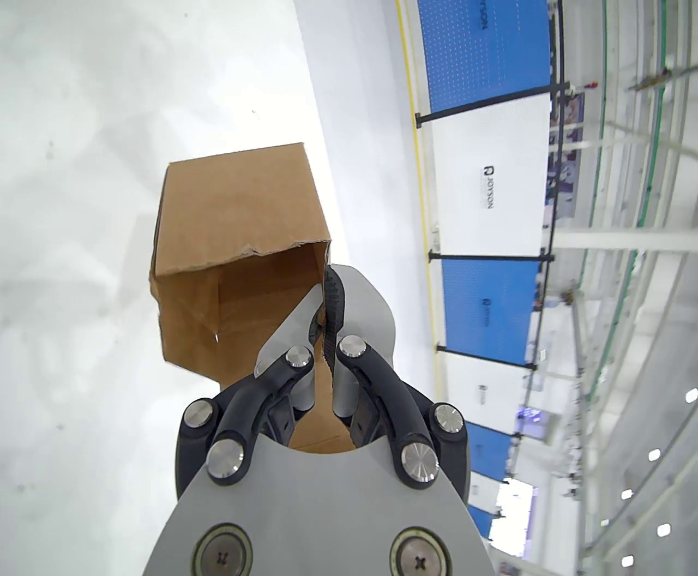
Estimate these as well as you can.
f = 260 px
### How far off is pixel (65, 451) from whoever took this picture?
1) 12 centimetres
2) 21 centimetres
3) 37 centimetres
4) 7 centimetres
2)

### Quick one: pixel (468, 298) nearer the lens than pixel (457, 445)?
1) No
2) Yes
1)

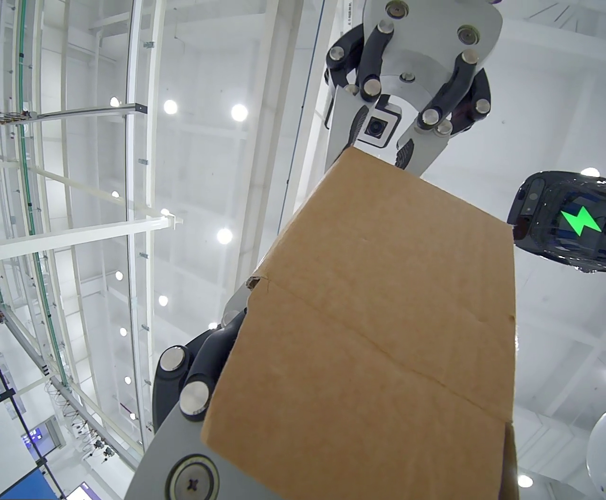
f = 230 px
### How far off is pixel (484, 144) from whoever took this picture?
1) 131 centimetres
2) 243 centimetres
2)

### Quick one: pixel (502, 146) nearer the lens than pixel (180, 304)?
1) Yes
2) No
1)

